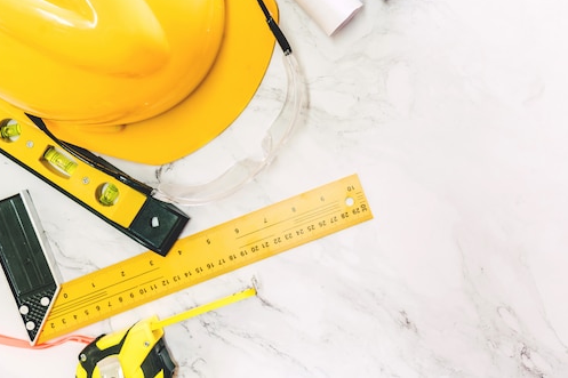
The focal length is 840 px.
[request] How far does the clear plastic lens at (249,162) lie from the point of view of this shot?
[reply] Approx. 692 mm.
[request] Give your best guess for how wide the yellow wooden ruler at (208,255) is.
[reply] Approx. 39 mm.
[request] Along whichever side is longest, how long is the yellow wooden ruler at (208,255)?
[reply] Approx. 285 mm.
[request] Estimate the physical length of the clear plastic lens at (249,162) from the picture.
[reply] Approx. 136 mm.
[request] Where along the depth axis is the yellow wooden ruler at (208,255), counting from the camera?
[reply] Approx. 700 mm.
